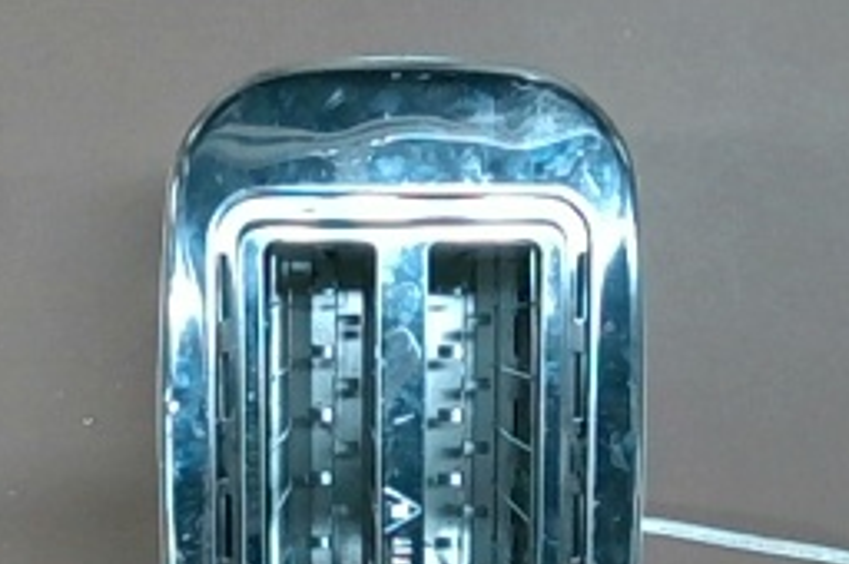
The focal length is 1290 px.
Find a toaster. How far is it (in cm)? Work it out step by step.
Pixel: (402, 479)
Edge pixels: (164, 451), (638, 451)
Apparent size = 638 - 164 = 474 px
Real size ~ 15.2 cm
Distance from the camera = focal length * real size / apparent size = 1290 * 15.2 / 474 = 41.4 cm
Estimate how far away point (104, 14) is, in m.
0.572
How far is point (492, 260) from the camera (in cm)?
44.0
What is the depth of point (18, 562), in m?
0.595
